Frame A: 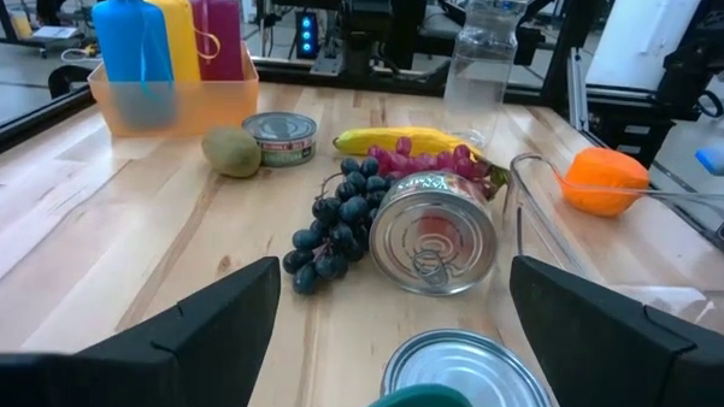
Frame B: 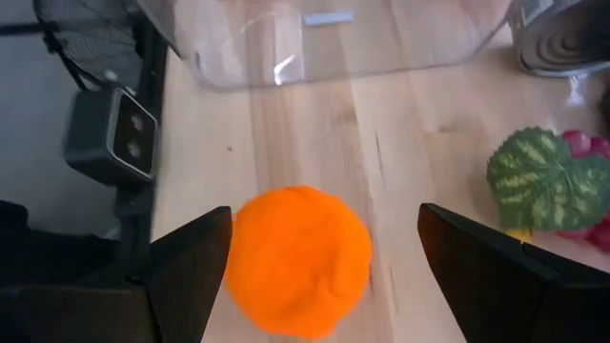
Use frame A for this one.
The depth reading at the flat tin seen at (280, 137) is 16.3 inches.
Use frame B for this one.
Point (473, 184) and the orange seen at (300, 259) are 5.3 inches apart.
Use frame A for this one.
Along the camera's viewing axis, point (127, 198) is 14.0 inches out.
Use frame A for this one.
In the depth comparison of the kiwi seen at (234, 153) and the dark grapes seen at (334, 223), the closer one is the dark grapes.
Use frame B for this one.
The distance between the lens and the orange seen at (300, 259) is 5.5 inches.
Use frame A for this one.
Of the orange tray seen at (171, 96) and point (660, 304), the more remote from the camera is the orange tray seen at (171, 96).
